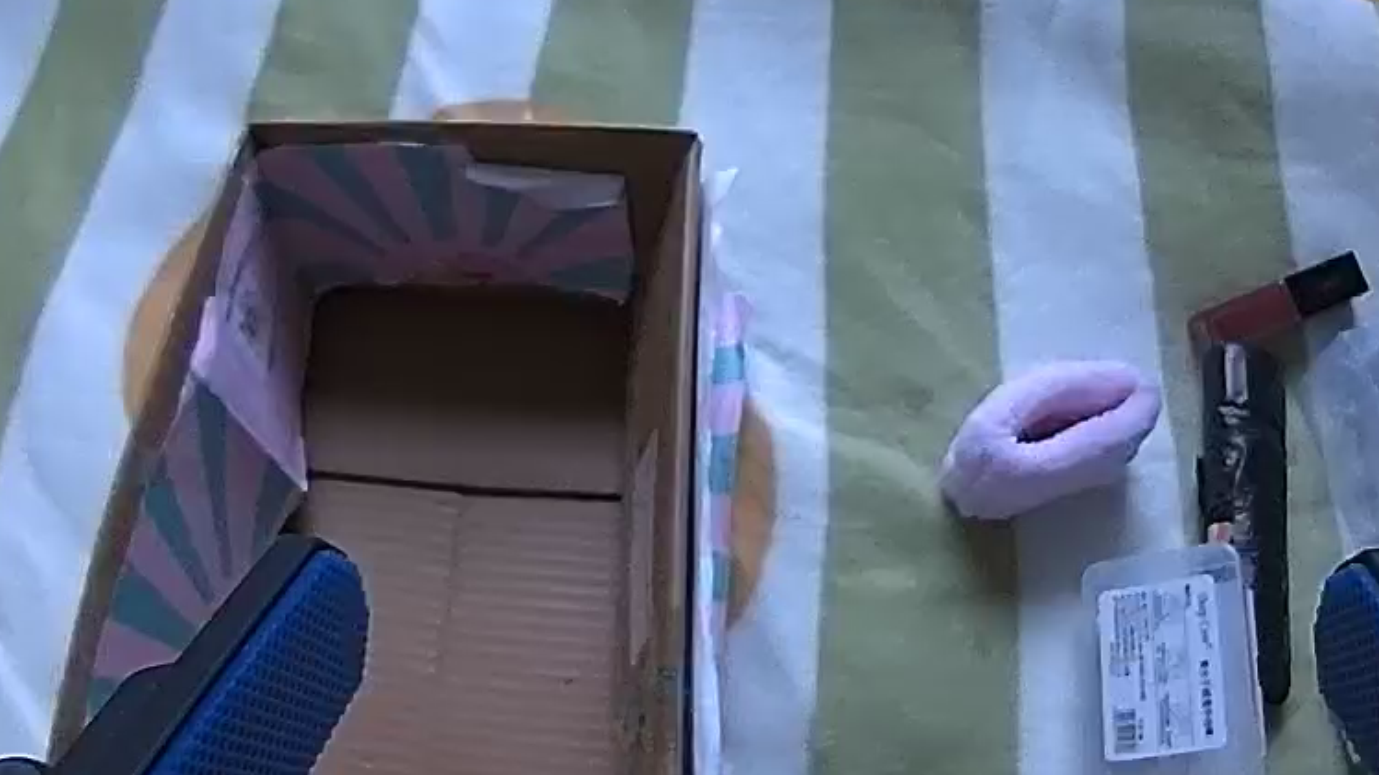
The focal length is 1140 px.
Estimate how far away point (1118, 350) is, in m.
0.464
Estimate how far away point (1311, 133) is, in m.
0.509
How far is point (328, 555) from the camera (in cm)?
10.2
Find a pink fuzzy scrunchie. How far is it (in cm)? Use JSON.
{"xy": [1054, 427], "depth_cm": 39.5}
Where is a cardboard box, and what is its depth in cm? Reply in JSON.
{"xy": [440, 345], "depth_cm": 42.4}
